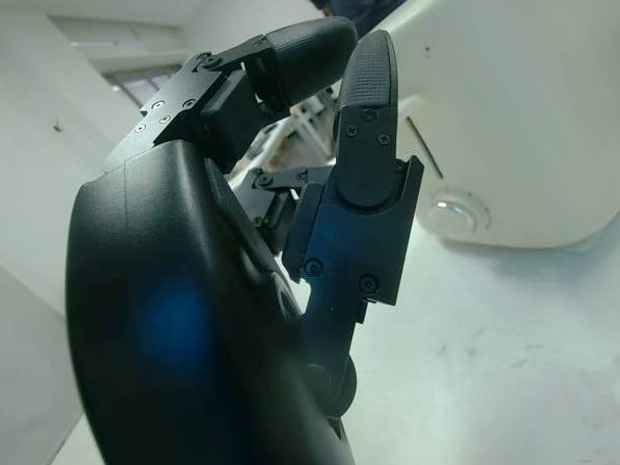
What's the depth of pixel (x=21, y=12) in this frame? 253.5 cm
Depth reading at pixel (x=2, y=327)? 134.7 cm
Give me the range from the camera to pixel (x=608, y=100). 14.3 cm
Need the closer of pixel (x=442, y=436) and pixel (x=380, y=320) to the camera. pixel (x=442, y=436)
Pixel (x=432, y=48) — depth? 14.2 cm
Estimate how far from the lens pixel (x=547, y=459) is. 13.9 cm
